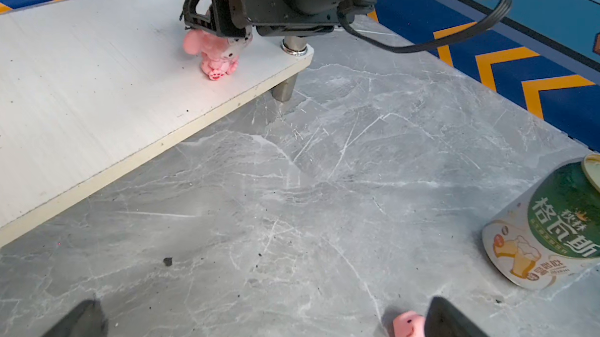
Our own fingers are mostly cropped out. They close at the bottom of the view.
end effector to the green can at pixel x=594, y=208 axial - 0.123 meters.
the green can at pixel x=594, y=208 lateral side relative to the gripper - Right.
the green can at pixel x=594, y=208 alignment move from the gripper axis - 0.238 meters right; 0.067 meters down.
